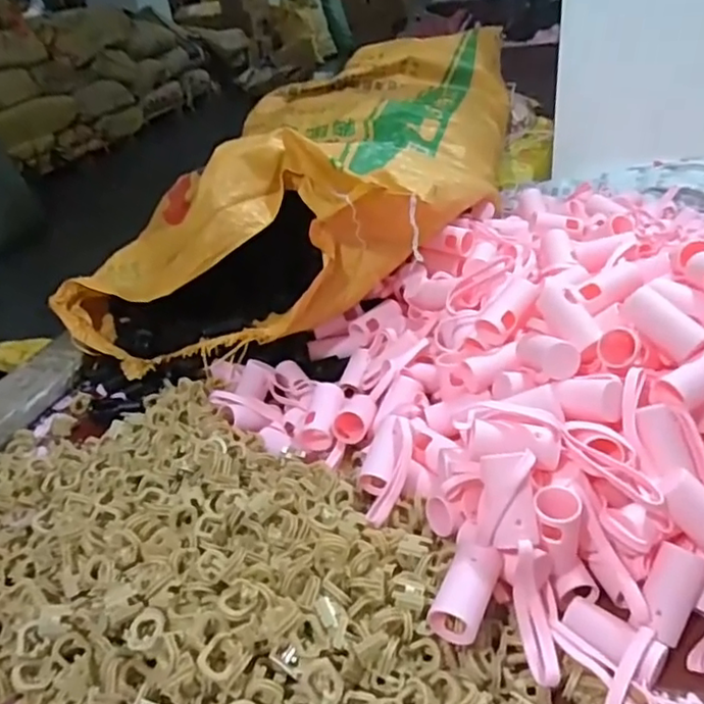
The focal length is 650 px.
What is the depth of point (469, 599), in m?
0.41
